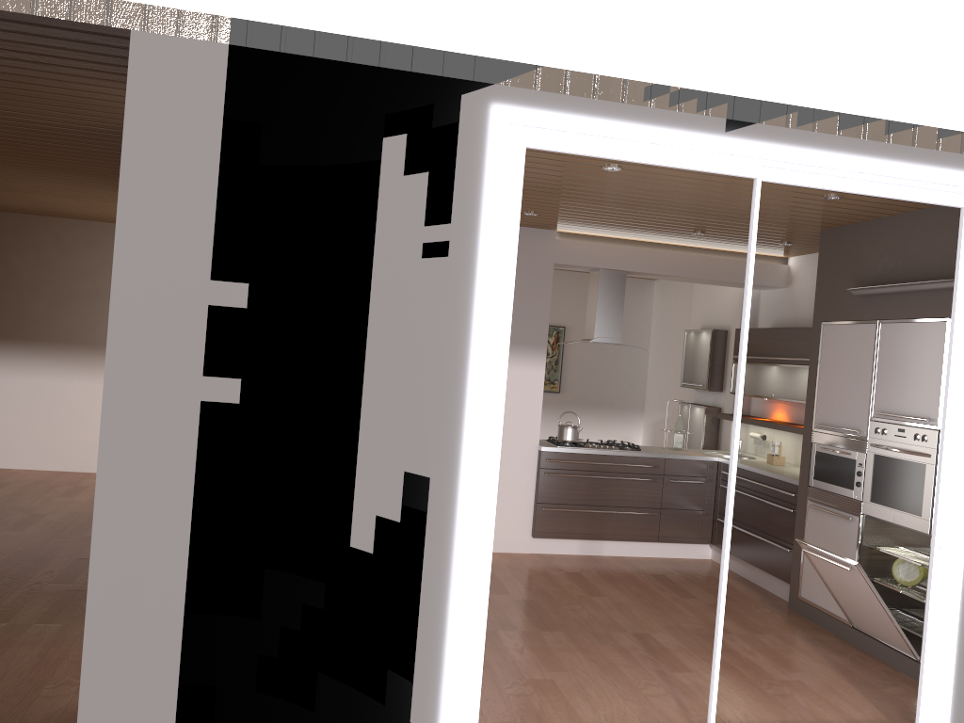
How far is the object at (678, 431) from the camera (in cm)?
754.1
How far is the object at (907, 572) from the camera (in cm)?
511.8
